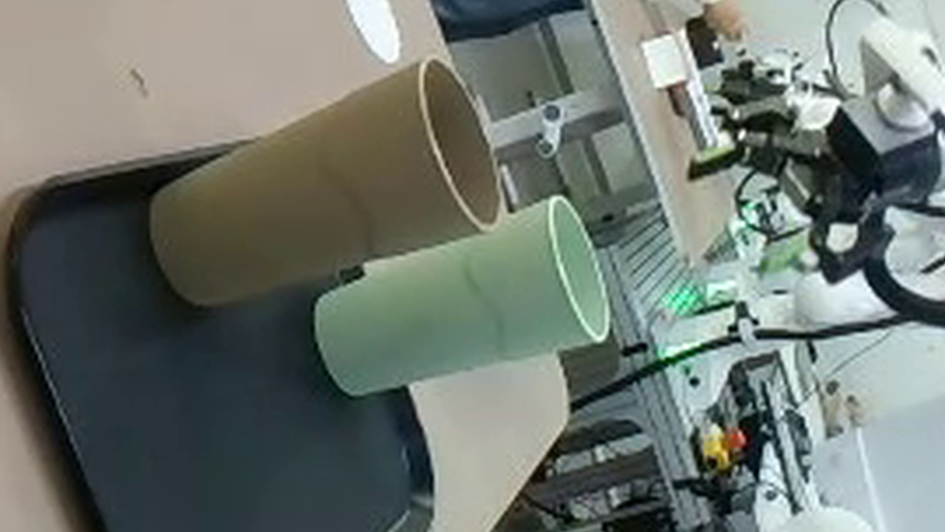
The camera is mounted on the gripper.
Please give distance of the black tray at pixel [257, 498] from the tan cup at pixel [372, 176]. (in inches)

about 7.3 inches

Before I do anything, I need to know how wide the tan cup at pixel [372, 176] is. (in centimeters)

about 7.1 centimeters

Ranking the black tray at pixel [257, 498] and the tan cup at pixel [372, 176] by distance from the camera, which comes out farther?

the black tray

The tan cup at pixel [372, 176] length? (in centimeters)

about 16.9 centimeters

